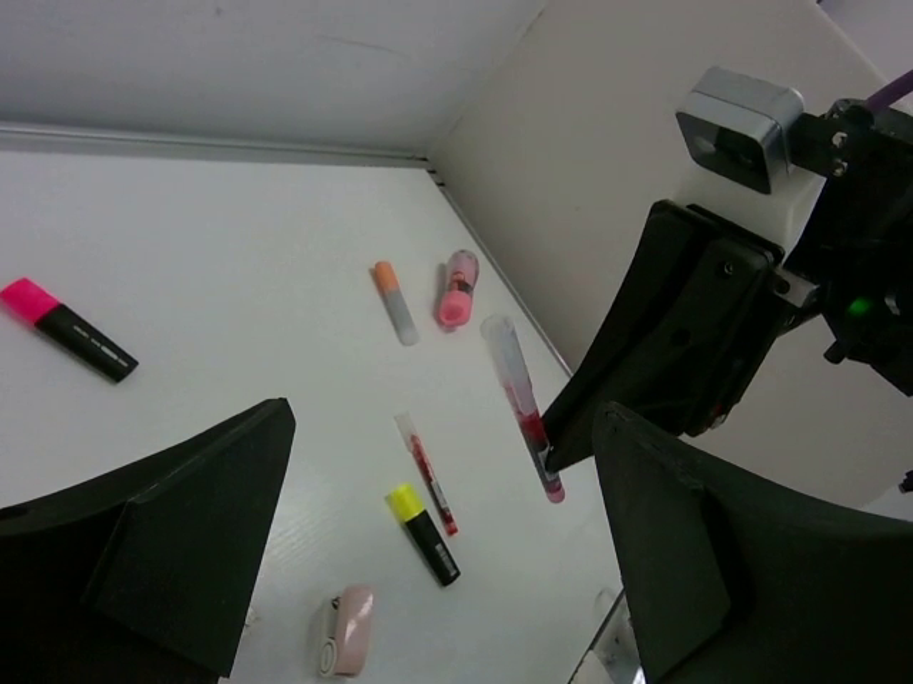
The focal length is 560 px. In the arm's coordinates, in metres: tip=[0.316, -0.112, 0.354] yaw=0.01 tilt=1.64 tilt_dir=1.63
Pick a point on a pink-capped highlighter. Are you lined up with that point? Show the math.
Pink-capped highlighter: pixel (23, 298)
Where the gripper would land if lowered vertically: below the image
Offset right in the image ≈ -0.173 m
Offset up in the image ≈ 0.233 m
Image right, in the arm's axes = (cos(yaw), sin(yaw)) = (cos(0.01), sin(0.01)) = (1.000, 0.010)
Image up, in the arm's axes = (-sin(yaw), cos(yaw)) = (-0.010, 1.000)
Move = offset right × image right + offset up × image up = -0.173 × (1.000, 0.010) + 0.233 × (-0.010, 1.000) = (-0.175, 0.231) m
Target = tip + move = (0.316, -0.112) + (-0.175, 0.231) = (0.141, 0.119) m
Length of the move = √((-0.175)² + 0.231²) = 0.290 m
Lined up (within 0.02 m)? 0.290 ≥ 0.02, so no
